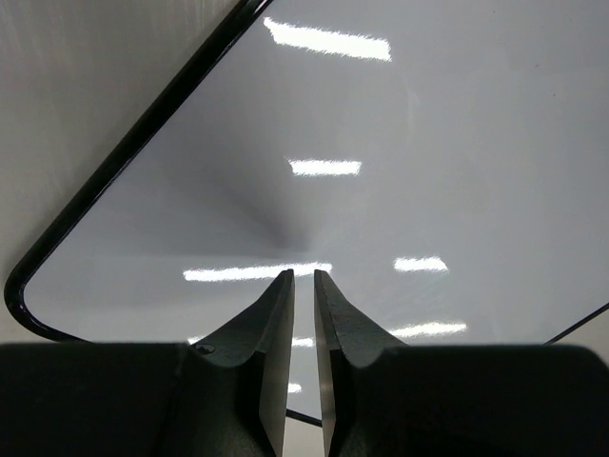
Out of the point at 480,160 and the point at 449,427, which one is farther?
the point at 480,160

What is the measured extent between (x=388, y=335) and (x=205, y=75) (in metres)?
0.097

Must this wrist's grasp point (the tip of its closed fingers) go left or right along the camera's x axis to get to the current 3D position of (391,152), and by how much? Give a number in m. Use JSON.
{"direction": "right", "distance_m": 0.036}

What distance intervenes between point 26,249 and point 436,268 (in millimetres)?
185

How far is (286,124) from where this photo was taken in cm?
13.5

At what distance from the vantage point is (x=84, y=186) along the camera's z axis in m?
0.131

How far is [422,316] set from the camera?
22.0 cm

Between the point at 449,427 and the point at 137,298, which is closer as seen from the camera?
the point at 449,427

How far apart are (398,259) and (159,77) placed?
132mm

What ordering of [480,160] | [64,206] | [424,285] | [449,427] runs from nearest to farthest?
[449,427]
[64,206]
[480,160]
[424,285]

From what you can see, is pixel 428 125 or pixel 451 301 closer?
pixel 428 125

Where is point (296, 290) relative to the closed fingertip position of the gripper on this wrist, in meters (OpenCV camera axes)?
(-0.003, 0.010, 0.034)

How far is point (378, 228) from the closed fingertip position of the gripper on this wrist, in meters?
0.046

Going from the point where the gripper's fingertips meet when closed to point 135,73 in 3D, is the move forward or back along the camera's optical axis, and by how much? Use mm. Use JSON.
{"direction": "back", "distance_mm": 35}

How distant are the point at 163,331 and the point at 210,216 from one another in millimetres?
70

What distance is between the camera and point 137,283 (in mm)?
160

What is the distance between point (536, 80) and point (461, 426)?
16.2 centimetres

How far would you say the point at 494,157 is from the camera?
0.165 m

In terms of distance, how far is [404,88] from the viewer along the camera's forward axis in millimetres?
137

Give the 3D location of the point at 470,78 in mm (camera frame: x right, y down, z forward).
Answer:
(62, -59, 141)

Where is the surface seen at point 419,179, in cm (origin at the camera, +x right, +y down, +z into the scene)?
(4.9, -2.4, 16.2)

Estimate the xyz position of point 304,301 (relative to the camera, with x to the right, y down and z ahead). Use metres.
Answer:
(-0.001, 0.034, 0.189)

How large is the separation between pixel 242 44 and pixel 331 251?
0.094 meters

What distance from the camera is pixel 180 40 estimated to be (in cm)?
11.3

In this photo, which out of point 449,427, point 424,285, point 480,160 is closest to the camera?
point 449,427

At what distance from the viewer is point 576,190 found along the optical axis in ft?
0.621

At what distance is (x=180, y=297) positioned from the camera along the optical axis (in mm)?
170
